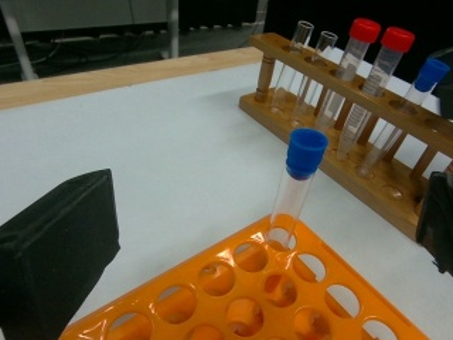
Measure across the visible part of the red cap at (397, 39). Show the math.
Physical span ≈ 2.0 cm
Edges: (384, 35), (411, 44)
Span in the image = √((411 - 384)² + (44 - 35)²) = 28 px
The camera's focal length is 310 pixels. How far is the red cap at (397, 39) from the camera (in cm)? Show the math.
Depth = focal length · physical span / span in the image = 310 · 2.0 / 28 = 22.1 cm
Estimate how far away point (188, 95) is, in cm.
37.7
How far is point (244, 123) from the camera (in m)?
0.346
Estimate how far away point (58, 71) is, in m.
1.594
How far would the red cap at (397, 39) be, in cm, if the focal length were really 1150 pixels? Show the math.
Depth = focal length · physical span / span in the image = 1150 · 2.0 / 28 = 82.1 cm
